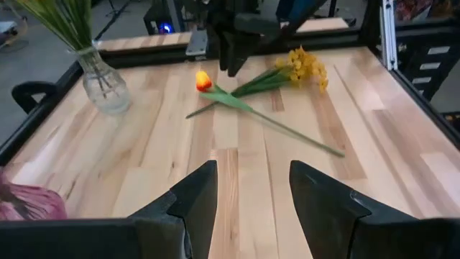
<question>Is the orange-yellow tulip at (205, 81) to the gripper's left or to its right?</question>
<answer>Left.</answer>
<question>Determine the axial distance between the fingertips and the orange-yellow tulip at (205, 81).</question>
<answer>38.3 cm.</answer>
